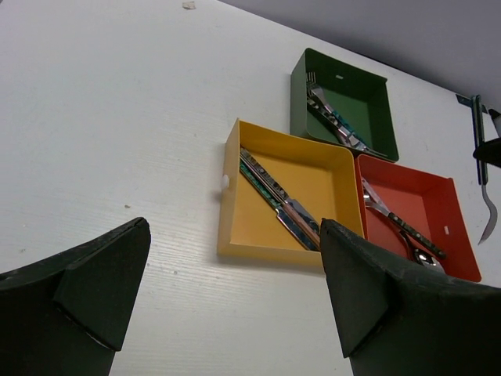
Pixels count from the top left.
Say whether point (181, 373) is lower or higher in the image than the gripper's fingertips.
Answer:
lower
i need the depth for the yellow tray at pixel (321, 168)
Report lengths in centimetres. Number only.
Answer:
53.0
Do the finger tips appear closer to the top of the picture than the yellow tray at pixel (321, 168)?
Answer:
no
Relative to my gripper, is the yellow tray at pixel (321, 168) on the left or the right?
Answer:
right
